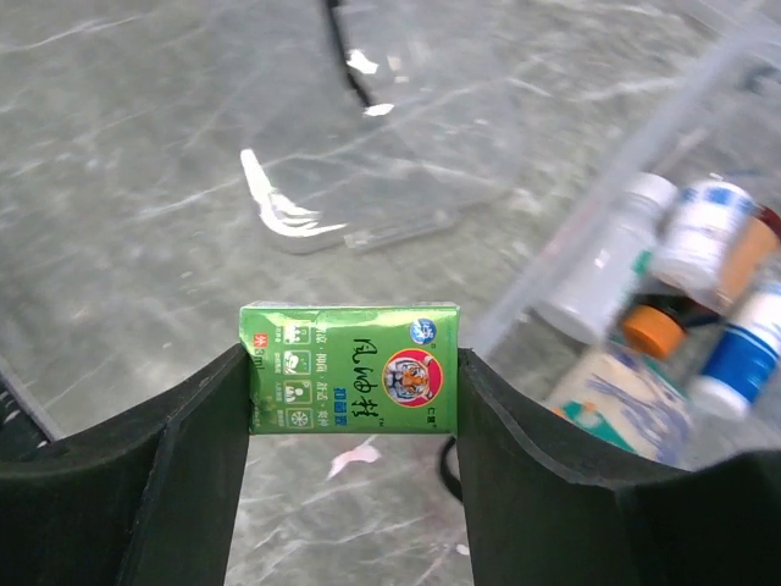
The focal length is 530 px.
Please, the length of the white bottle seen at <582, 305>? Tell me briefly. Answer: I'd guess 104 mm.
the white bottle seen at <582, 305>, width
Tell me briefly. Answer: Approximately 32 mm.
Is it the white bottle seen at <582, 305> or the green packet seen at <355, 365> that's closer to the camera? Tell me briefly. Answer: The green packet, I think.
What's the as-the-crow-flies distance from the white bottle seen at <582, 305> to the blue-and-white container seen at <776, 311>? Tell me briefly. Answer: Close to 116 mm.
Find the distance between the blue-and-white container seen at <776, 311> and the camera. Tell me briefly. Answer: The depth is 296 mm.
